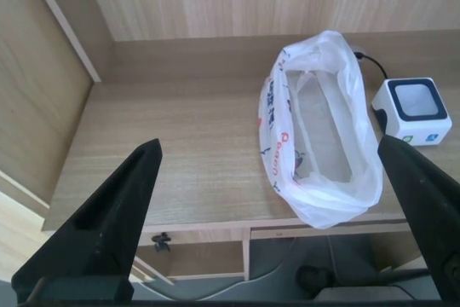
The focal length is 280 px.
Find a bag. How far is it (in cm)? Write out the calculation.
Position in the image: (323, 165)
Edges: (259, 145), (368, 119)
Size in pixels = √((368 − 259)² + (145 − 119)²) = 112 px
True size ≈ 17.8 cm
Depth = focal length × true size / size in pixels = 280 × 17.8 / 112 = 44.5 cm
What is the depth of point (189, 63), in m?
0.64
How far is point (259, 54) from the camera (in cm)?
65.8
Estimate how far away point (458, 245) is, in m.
0.08
